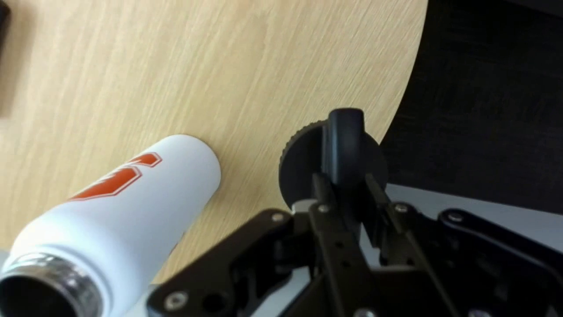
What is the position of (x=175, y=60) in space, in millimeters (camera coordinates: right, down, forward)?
(-120, -110, 357)

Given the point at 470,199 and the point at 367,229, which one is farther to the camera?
the point at 470,199

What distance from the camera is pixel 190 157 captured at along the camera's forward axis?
1.138 feet

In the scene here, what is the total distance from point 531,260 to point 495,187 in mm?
1251

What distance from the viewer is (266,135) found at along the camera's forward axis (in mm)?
378

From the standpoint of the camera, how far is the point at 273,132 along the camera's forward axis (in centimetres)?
37.6

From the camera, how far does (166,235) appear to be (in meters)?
0.260

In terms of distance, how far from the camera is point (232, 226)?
1.399 feet

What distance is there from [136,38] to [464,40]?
3.275 feet

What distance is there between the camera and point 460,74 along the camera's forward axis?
103.8 centimetres

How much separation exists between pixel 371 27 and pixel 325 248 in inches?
11.46

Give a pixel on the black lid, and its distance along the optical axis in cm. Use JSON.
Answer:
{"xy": [299, 169], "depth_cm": 21.5}

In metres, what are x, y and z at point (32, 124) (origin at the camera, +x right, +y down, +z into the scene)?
(-0.314, -0.044, 0.404)

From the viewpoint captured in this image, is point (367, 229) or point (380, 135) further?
point (380, 135)

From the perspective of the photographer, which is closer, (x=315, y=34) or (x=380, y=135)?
(x=315, y=34)

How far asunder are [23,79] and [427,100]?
3.460 feet

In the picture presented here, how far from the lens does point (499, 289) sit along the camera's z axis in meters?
0.104

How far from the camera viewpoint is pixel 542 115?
105.6cm
